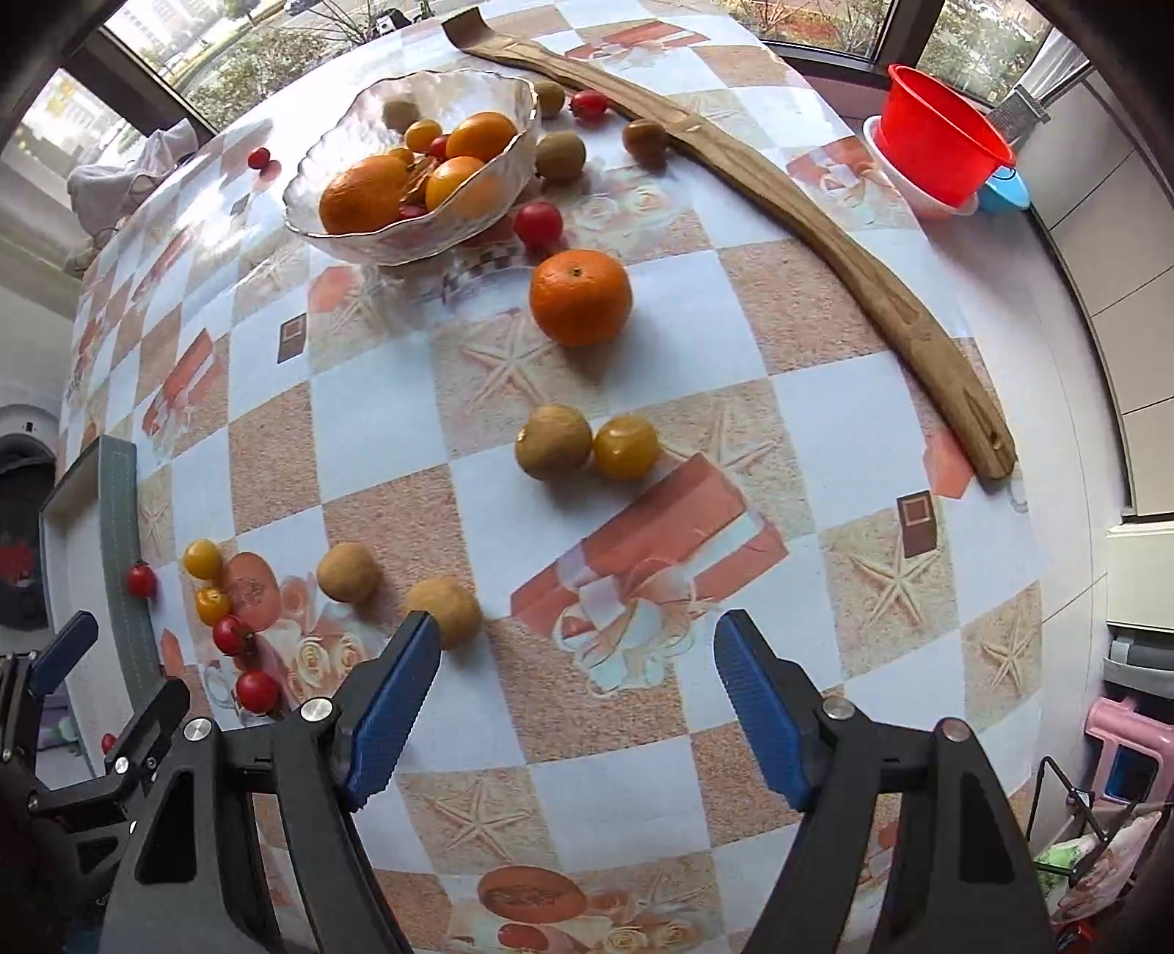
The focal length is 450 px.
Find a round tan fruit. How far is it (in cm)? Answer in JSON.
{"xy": [552, 445], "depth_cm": 14.9}
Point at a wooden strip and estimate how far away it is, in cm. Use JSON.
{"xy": [894, 310], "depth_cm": 14.6}
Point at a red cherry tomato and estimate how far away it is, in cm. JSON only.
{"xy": [536, 223], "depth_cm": 16.4}
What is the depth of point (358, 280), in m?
0.190
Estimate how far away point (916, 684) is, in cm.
14.1
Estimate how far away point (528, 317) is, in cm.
17.7
